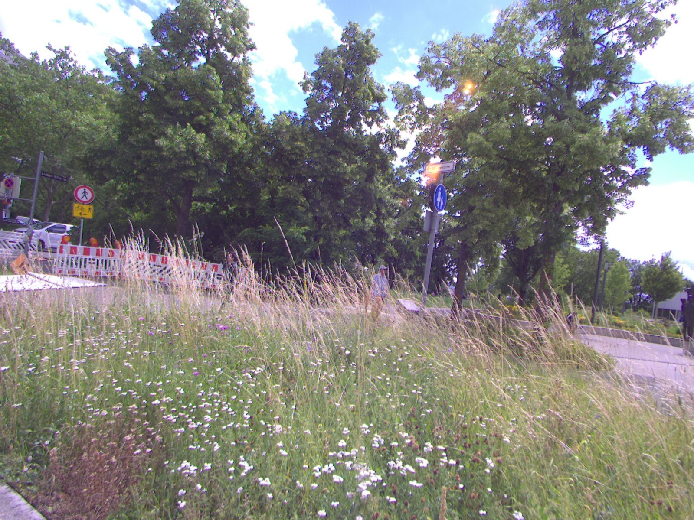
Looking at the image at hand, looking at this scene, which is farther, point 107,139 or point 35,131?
point 35,131

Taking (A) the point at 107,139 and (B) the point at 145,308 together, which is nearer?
(B) the point at 145,308

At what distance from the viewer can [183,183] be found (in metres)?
18.9

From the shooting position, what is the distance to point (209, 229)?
68.7ft

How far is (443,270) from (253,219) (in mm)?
33263

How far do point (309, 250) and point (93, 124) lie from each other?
36.6 ft

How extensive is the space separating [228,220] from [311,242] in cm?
511

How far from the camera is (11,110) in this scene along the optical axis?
31088 mm

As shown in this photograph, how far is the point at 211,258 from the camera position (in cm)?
1990

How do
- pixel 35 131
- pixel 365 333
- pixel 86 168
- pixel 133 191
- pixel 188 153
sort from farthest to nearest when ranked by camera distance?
1. pixel 35 131
2. pixel 133 191
3. pixel 86 168
4. pixel 188 153
5. pixel 365 333

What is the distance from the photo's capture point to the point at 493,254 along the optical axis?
17.3 m

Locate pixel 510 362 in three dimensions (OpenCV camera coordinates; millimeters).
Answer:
(2085, 1254, 5305)

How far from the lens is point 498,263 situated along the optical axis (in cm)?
1743

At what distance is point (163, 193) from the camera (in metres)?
18.8

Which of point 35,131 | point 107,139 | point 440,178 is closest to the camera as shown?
point 440,178

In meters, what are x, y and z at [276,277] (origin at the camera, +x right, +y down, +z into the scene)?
(-2.80, 0.66, 17.34)

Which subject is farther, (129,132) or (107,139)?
(107,139)

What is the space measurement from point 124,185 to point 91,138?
4.84 metres

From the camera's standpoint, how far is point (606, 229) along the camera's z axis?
12.4 m

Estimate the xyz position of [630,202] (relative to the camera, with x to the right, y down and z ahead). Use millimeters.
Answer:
(16190, -3200, 23702)

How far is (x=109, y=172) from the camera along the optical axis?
16339 millimetres

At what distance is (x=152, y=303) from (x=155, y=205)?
1560 centimetres

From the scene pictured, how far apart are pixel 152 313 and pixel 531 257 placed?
2741cm
